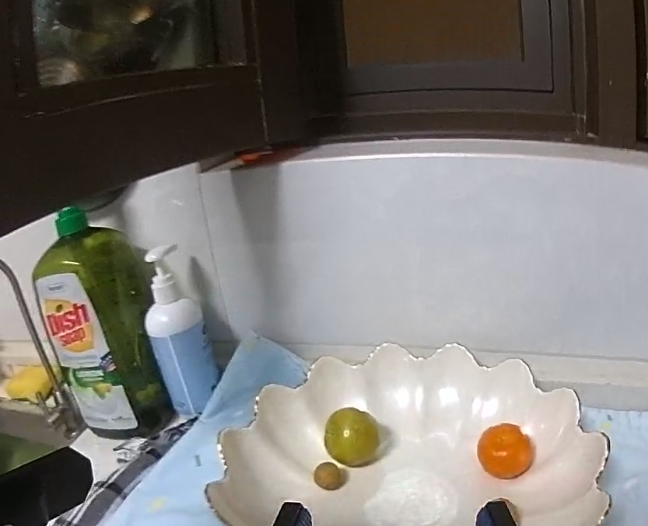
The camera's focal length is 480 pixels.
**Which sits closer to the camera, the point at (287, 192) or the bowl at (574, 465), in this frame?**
Closer: the bowl at (574, 465)

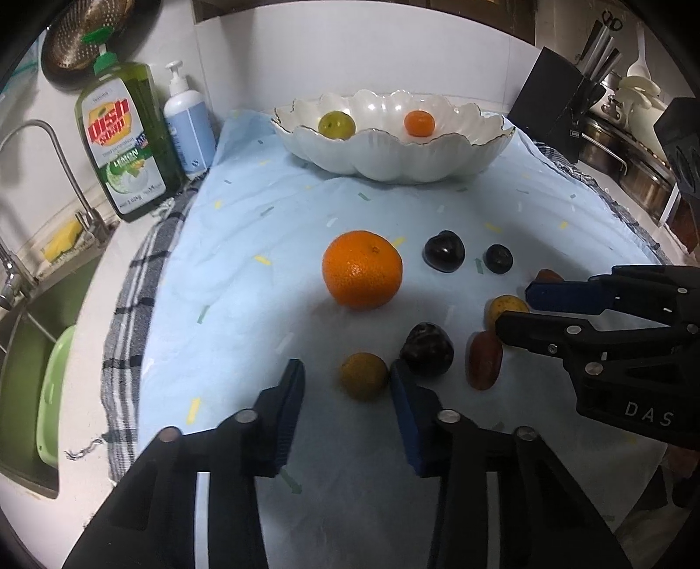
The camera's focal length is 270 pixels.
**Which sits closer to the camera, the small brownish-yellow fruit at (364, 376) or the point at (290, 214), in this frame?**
Closer: the small brownish-yellow fruit at (364, 376)

